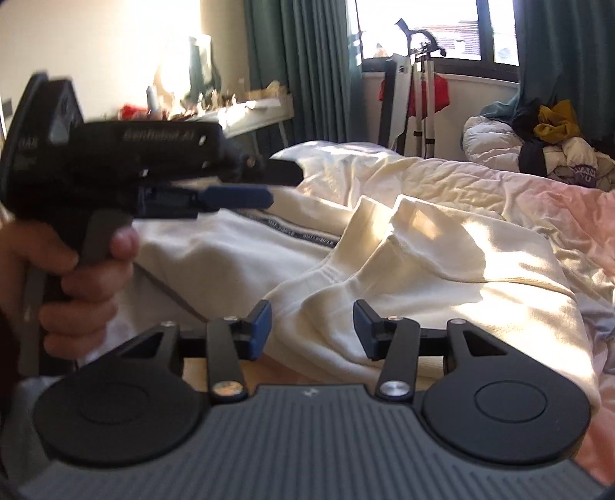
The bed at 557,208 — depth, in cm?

37.5 cm

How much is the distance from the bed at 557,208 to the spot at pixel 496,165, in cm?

58.6 cm

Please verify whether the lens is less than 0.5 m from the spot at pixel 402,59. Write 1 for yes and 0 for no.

0

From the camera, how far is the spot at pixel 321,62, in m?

1.565 m

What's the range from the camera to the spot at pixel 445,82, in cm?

126.3 cm

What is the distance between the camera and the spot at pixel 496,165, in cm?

86.8 cm

